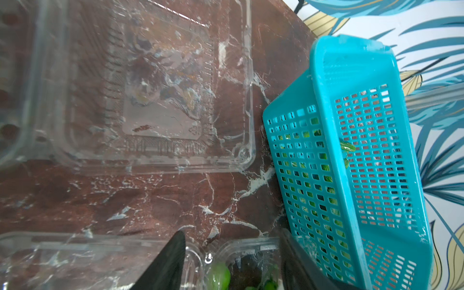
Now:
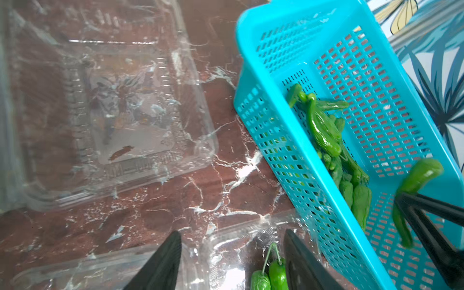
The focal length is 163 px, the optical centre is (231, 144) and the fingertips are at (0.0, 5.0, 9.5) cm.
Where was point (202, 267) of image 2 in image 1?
[197, 271]
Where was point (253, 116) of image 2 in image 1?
[284, 134]
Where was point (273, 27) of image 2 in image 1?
[332, 59]
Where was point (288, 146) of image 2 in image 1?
[304, 173]
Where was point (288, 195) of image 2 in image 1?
[288, 218]
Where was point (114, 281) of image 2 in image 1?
[104, 266]
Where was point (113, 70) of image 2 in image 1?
[160, 38]
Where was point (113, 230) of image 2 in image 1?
[118, 209]
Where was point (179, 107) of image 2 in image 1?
[214, 100]
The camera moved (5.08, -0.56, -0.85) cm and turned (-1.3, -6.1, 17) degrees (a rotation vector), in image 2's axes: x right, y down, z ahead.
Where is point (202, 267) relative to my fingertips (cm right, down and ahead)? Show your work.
Same point in image 1: (197, 271)
Lens distortion: small
With the camera's turn undone = (197, 271) rotated by (1.3, 6.1, -17) degrees = (252, 266)
Parallax in x = 252 - 202 = 50 px
Pixels from centre = 252 - 231 = 21 px
Depth = (focal length * move right - pixels from centre * move ahead) / parallax = (163 * 5.08 - 21 * (-0.85)) / 50 = (828.04 - (-17.85)) / 50 = 845.89 / 50 = 16.9 cm
Right of the camera: about -3.0 cm
Down from the camera: about 12.0 cm
From the fingertips = (right, down, depth) - fingertips = (-3.0, 12.0, 16.9) - (0.0, 5.0, 9.5) = (-3.0, 7.0, 7.4) cm
Would closing now pinch that exact spot? no
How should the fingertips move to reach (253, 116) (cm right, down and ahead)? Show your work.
Same point in image 1: (284, 134)
Lens distortion: small
With the camera's turn undone = (284, 134) rotated by (1.3, 6.1, -17) degrees = (298, 112)
Parallax in x = 298 - 253 = 45 px
Pixels from centre = 298 - 231 = 67 px
Depth = (focal length * move right - pixels from centre * move ahead) / parallax = (163 * 5.08 - 67 * (-0.85)) / 45 = (828.04 - (-56.95)) / 45 = 884.99 / 45 = 19.7 cm
Right of the camera: about 2.7 cm
Down from the camera: about -3.1 cm
From the fingertips = (right, down, depth) - fingertips = (2.7, -3.1, 19.7) - (0.0, 5.0, 9.5) = (2.7, -8.1, 10.2) cm
Would closing now pinch that exact spot? no
